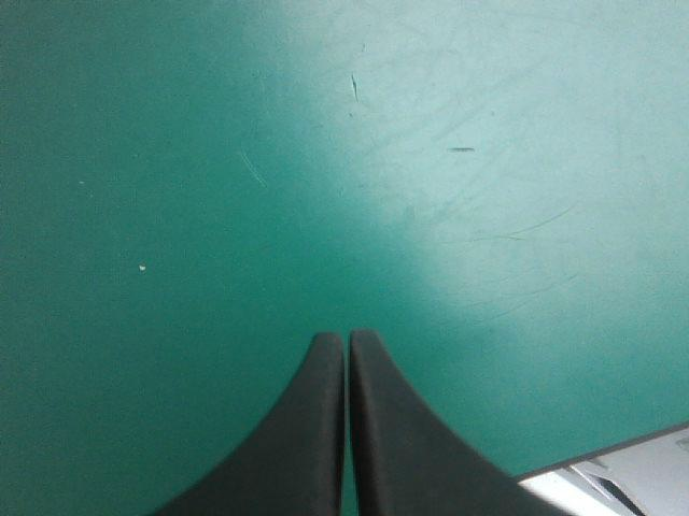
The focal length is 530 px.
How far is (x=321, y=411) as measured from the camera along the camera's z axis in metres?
0.084

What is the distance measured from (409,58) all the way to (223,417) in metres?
0.160

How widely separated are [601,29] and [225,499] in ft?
0.675

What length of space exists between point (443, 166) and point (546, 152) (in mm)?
38

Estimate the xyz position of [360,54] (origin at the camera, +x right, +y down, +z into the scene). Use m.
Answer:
(0.008, -0.069, 0.209)

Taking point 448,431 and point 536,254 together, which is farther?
point 536,254

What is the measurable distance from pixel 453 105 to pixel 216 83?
3.71 inches

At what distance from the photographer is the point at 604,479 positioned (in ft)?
0.659

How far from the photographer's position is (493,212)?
203 mm

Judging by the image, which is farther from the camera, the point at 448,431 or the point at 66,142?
the point at 66,142

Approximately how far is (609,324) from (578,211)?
4.3 cm

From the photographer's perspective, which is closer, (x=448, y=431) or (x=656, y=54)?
(x=448, y=431)

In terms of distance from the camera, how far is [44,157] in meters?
0.222

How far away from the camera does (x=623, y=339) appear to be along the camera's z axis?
0.199 meters

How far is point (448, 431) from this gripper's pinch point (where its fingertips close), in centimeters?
4.5

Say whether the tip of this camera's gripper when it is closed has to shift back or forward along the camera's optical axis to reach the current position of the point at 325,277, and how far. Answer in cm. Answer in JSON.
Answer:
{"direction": "forward", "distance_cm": 9.0}

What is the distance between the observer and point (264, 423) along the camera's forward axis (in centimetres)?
8.1

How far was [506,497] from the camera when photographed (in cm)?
6.0

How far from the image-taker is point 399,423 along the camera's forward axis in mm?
80

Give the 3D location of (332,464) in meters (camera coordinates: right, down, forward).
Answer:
(-0.001, 0.031, 0.072)

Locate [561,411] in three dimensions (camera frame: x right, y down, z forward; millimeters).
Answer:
(83, 68, 201)

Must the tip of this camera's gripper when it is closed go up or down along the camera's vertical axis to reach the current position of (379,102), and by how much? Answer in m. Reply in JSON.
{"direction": "up", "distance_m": 0.082}

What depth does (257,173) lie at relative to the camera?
213mm

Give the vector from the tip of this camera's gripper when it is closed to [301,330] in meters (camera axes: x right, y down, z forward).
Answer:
(-0.017, 0.008, 0.091)

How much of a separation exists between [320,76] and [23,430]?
0.191 m
